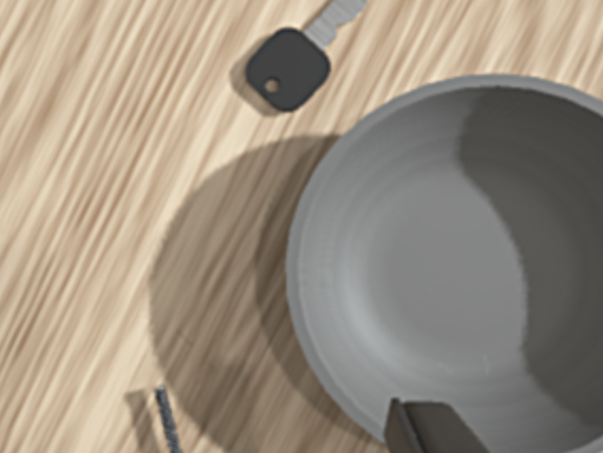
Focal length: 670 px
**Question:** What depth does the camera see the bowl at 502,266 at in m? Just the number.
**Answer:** 0.192

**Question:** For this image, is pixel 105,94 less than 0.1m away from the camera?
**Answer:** No.

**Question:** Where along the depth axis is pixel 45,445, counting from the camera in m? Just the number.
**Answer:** 0.184

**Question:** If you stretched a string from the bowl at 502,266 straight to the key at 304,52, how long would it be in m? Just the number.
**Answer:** 0.078

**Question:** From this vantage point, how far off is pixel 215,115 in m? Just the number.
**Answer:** 0.191

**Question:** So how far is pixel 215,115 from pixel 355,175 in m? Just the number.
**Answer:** 0.043

